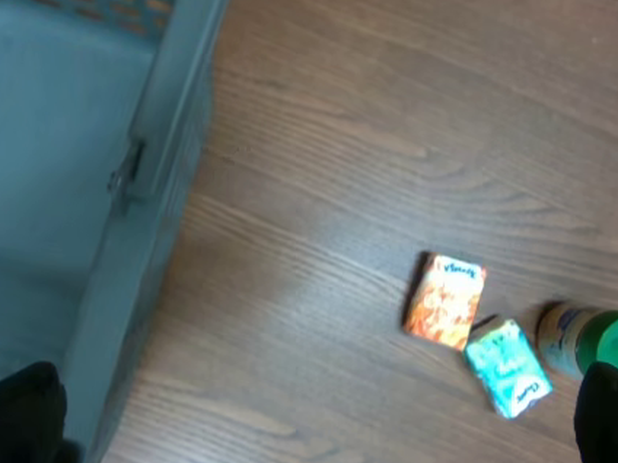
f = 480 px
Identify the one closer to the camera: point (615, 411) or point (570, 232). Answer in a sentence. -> It's point (615, 411).
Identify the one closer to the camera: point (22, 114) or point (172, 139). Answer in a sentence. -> It's point (172, 139).
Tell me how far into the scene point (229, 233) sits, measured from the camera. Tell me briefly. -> About 43.0cm.
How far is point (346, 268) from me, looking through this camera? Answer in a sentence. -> The camera is 43.7cm from point (346, 268).
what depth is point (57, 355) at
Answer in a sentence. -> I'd estimate 38.6cm.
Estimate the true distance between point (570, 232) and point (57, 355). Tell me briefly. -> roughly 47.4cm
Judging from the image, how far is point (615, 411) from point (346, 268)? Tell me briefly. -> Close to 36.3cm.
